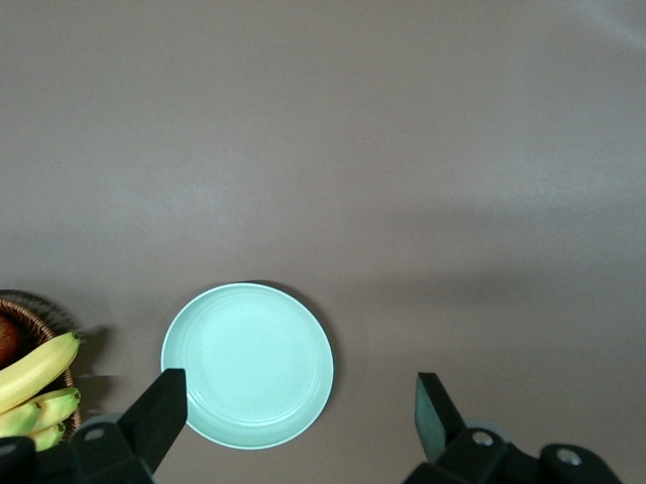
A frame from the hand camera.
### Along the approach axis, how far is the apple at 10,335 ahead of the jaws? In inches, please.
10.5 inches more.

### Along the approach direction, how far must the gripper still advance to reach the mint-green plate at 252,350? In inches, please.
About 11.6 inches.

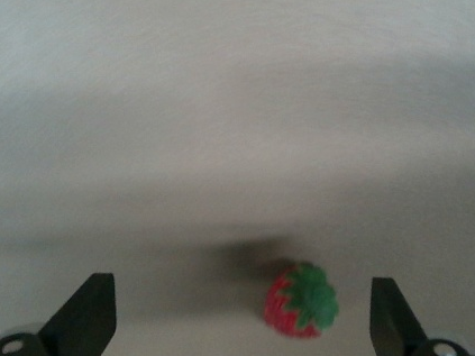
### Along the approach axis, how far is the strawberry at 301,306 ahead of the jaws? In inches, please.
0.6 inches more.

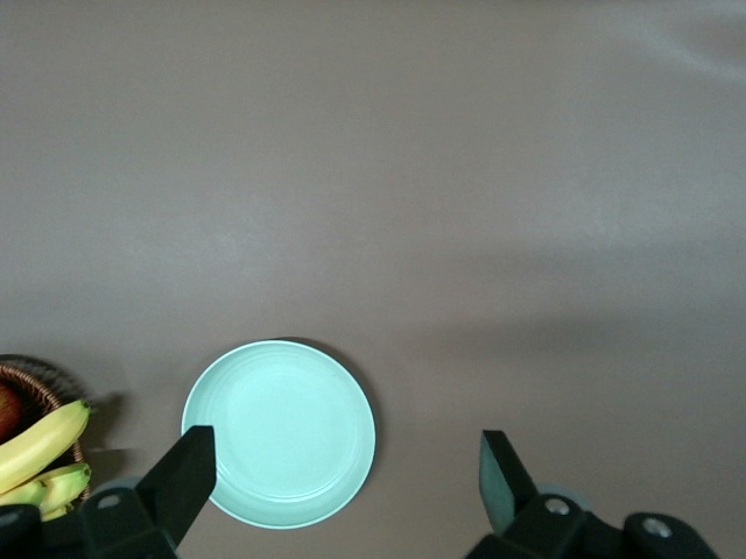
### Along the approach axis, how far is the mint-green plate at 288,414 ahead of the jaws? In inches, please.
12.1 inches more.

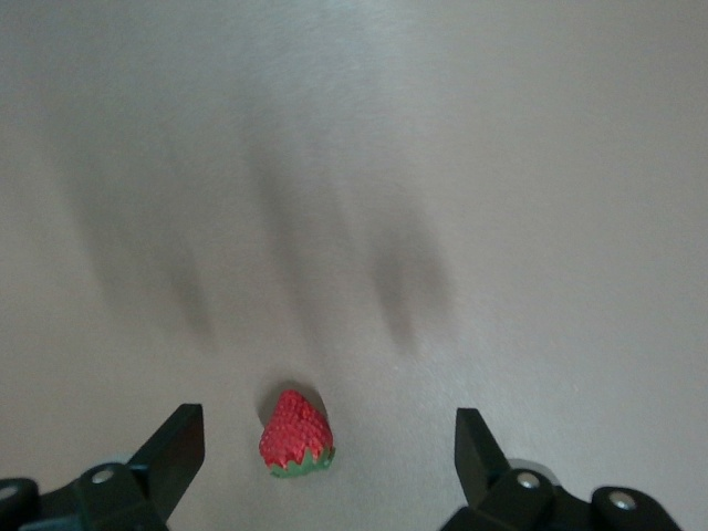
### Along the approach axis, how far is the strawberry at 295,447 ahead of the jaws? In inches, please.
0.5 inches more.

